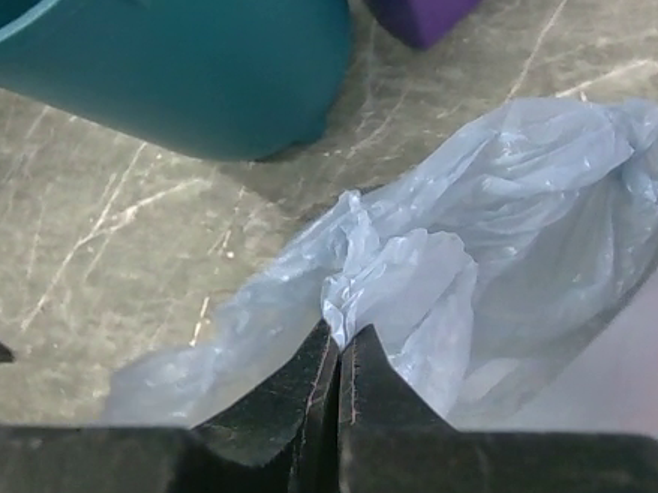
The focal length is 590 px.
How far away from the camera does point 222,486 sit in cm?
4.3

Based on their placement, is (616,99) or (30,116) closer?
(616,99)

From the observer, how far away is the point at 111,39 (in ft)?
0.953

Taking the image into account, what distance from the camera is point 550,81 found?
0.437m

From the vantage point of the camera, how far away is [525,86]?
1.455 feet

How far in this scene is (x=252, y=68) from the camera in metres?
0.374

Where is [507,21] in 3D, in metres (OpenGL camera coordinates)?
(0.141, 0.178, -0.457)

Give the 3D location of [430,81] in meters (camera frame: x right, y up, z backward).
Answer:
(0.083, 0.134, -0.475)

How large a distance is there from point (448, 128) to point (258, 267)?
0.197 m

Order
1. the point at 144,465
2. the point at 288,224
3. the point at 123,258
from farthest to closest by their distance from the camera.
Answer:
the point at 123,258, the point at 288,224, the point at 144,465

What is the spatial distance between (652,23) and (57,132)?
562 millimetres

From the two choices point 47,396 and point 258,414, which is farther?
point 47,396

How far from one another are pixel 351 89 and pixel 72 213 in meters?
0.309

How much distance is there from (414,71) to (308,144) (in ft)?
0.356

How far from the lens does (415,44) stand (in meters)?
0.476

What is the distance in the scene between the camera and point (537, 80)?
0.441m

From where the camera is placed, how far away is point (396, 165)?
47.6 cm
